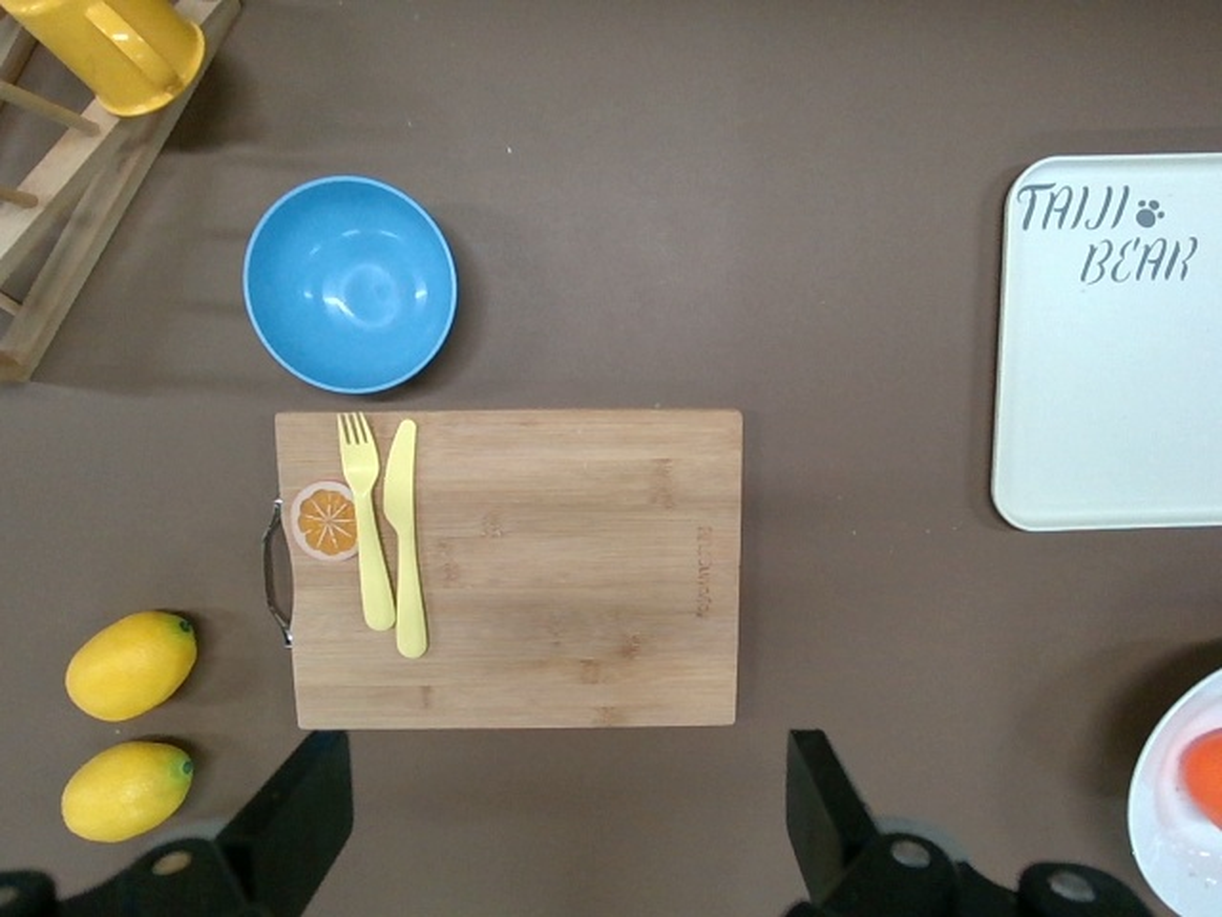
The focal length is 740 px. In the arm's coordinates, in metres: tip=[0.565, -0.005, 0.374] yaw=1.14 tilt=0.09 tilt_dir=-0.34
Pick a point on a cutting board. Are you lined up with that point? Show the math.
Cutting board: pixel (579, 530)
Where the gripper would land: (598, 463)
Offset right in the image ~ -0.014 m
Offset up in the image ~ -0.048 m
Image right, in the arm's axes = (cos(yaw), sin(yaw)) = (cos(1.14), sin(1.14)) = (0.418, 0.909)
Image up, in the arm's axes = (-sin(yaw), cos(yaw)) = (-0.909, 0.418)
Move = offset right * image right + offset up * image up = -0.014 * (0.418, 0.909) + (-0.048) * (-0.909, 0.418) = (0.038, -0.033) m
New position = tip + move = (0.565, -0.005) + (0.038, -0.033) = (0.603, -0.038) m
Length of the move = sqrt(0.038**2 + (-0.033)**2) = 0.050 m
Lined up (within 0.02 m)? 0.050 >= 0.02, so no
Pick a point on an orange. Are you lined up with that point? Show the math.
Orange: pixel (325, 514)
Where the gripper would land: (598, 463)
Offset right in the image ~ -0.195 m
Offset up in the image ~ -0.033 m
Image right, in the arm's axes = (cos(yaw), sin(yaw)) = (cos(1.14), sin(1.14)) = (0.418, 0.909)
Image up, in the arm's axes = (-sin(yaw), cos(yaw)) = (-0.909, 0.418)
Move = offset right * image right + offset up * image up = -0.195 * (0.418, 0.909) + (-0.033) * (-0.909, 0.418) = (-0.052, -0.191) m
New position = tip + move = (0.565, -0.005) + (-0.052, -0.191) = (0.513, -0.196) m
Length of the move = sqrt((-0.052)**2 + (-0.191)**2) = 0.198 m
Lined up (within 0.02 m)? 0.198 >= 0.02, so no
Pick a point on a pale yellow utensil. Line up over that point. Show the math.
Pale yellow utensil: pixel (358, 449)
Where the gripper would land: (598, 463)
Offset right in the image ~ -0.168 m
Offset up in the image ~ 0.013 m
Image right, in the arm's axes = (cos(yaw), sin(yaw)) = (cos(1.14), sin(1.14)) = (0.418, 0.909)
Image up, in the arm's axes = (-sin(yaw), cos(yaw)) = (-0.909, 0.418)
Move = offset right * image right + offset up * image up = -0.168 * (0.418, 0.909) + 0.013 * (-0.909, 0.418) = (-0.082, -0.147) m
New position = tip + move = (0.565, -0.005) + (-0.082, -0.147) = (0.483, -0.152) m
Length of the move = sqrt((-0.082)**2 + (-0.147)**2) = 0.168 m
Lined up before the move (within 0.02 m)? 0.168 >= 0.02, so no
